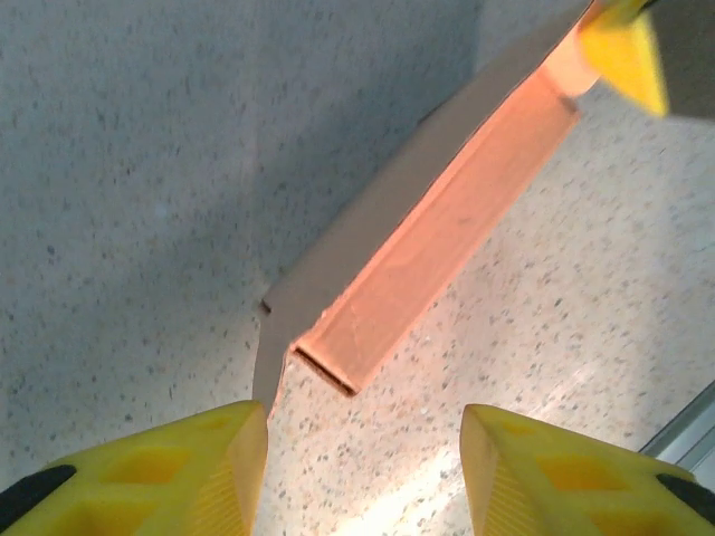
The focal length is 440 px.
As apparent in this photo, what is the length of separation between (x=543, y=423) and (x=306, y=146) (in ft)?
0.753

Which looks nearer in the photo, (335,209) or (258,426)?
(258,426)

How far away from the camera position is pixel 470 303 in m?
0.264

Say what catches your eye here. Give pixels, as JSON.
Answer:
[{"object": "box", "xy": [436, 239]}]

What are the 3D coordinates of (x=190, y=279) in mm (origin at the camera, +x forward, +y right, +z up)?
(250, -96, -7)

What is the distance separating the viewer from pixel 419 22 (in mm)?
297

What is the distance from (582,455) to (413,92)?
26.2 centimetres

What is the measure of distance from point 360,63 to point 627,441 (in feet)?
0.943

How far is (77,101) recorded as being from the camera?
0.263 metres

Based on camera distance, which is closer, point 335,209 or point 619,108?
point 335,209

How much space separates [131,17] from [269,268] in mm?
188

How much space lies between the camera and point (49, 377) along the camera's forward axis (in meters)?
0.233

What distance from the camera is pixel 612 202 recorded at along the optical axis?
0.284 m

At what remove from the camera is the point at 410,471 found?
242mm

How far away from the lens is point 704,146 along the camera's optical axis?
0.972ft

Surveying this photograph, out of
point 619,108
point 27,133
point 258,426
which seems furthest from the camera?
point 619,108

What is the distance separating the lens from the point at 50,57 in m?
0.267

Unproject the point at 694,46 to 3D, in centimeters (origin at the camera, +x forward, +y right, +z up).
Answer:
(11.7, 9.1, 6.0)
